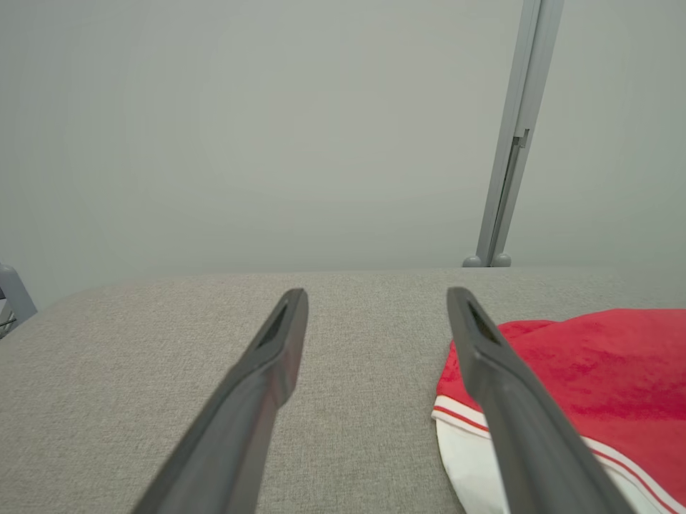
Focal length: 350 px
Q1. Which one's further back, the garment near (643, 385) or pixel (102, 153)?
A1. Looks like pixel (102, 153).

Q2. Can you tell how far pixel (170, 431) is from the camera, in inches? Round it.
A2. It's roughly 9 in from the lens.

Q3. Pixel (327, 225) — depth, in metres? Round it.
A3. The camera is 0.71 m from pixel (327, 225).

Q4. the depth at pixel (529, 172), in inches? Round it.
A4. Approximately 26 in.

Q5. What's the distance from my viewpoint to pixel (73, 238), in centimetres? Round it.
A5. The depth is 72 cm.

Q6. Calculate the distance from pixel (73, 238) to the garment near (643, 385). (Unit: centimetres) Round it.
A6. 89 cm

